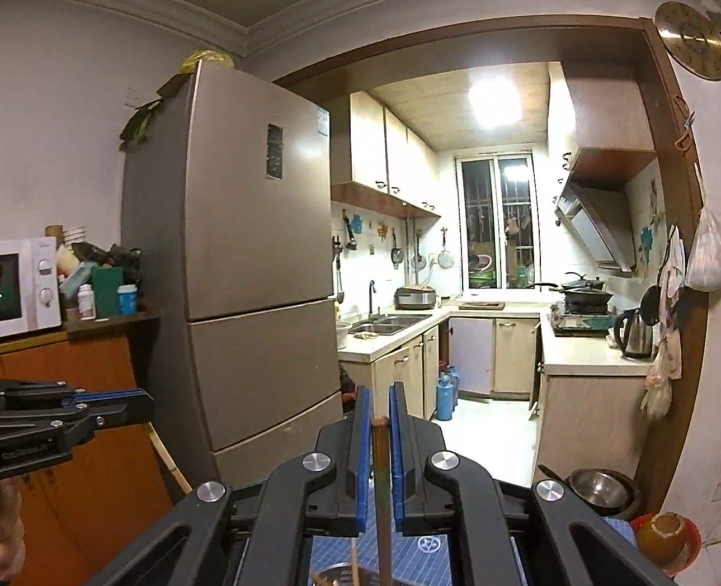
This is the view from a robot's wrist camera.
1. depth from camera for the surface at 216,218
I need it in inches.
31.6 in
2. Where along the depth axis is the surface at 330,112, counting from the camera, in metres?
1.816 m
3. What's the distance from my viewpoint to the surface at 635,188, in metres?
1.342 m
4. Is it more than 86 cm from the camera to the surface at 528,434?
yes
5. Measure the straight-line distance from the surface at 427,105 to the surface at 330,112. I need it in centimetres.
81.3 cm
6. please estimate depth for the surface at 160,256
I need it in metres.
0.833 m
